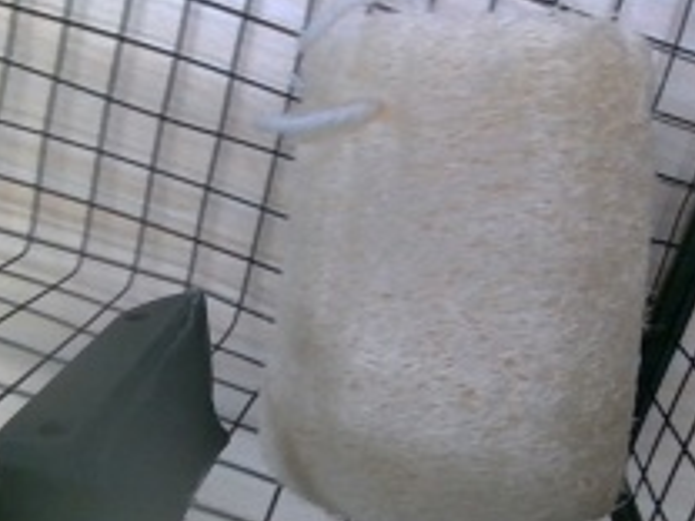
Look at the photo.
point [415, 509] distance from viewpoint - 4.1 inches
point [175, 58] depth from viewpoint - 6.6 inches
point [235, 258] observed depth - 6.9 inches
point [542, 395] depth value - 4.1 inches
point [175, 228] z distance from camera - 7.0 inches
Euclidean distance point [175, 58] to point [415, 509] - 4.5 inches
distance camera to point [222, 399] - 7.2 inches
